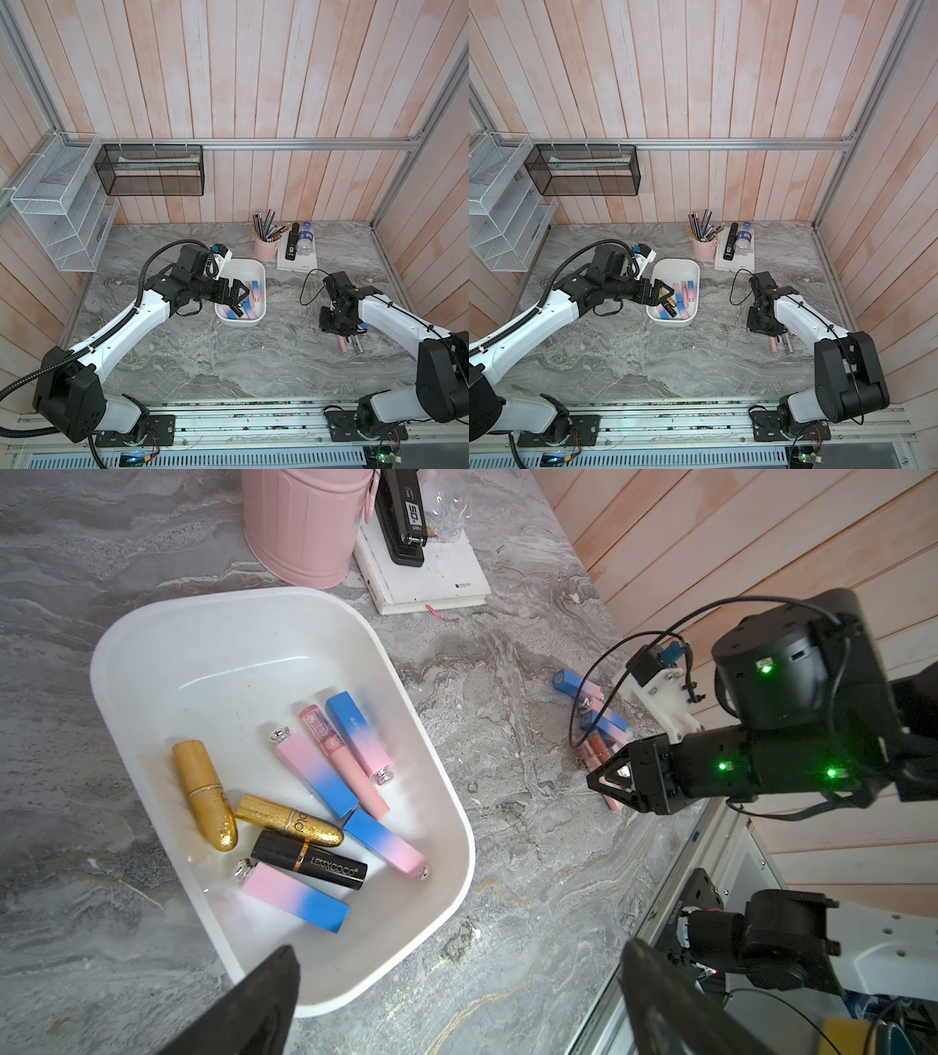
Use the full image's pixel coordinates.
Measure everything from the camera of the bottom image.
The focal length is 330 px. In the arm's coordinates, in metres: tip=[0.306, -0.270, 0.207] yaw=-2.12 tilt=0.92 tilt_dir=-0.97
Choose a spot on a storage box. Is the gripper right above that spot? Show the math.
Storage box: at (229, 662)
Where the gripper would land: (346, 918)
Gap right in the picture ≈ -0.107 m
Gap up in the picture ≈ 0.173 m
Picture right, in the arm's axes = (cos(yaw), sin(yaw)) = (cos(-2.12), sin(-2.12)) = (-0.522, -0.853)
Picture up, in the arm's axes = (-sin(yaw), cos(yaw)) = (0.853, -0.522)
Move = gap right × picture right + gap up × picture up = -0.107 × (-0.522, -0.853) + 0.173 × (0.853, -0.522) = (0.203, 0.001) m
Goal = tip + move = (0.306, -0.270) + (0.203, 0.001) = (0.509, -0.269) m
Distance to move = √(0.203² + 0.001²) = 0.203 m
Lined up (within 0.02 m)? 0.203 ≥ 0.02, so no
